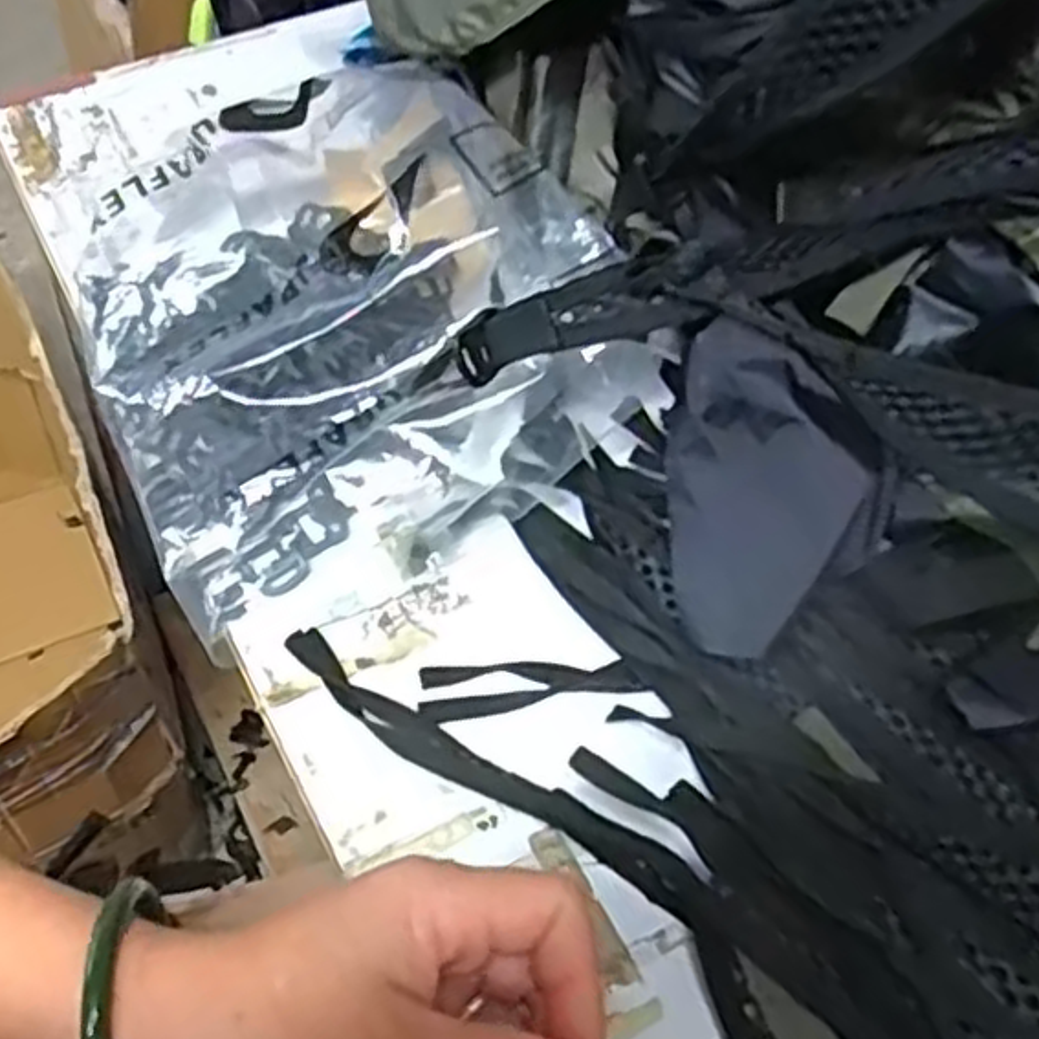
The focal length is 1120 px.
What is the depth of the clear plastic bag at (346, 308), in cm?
57.6
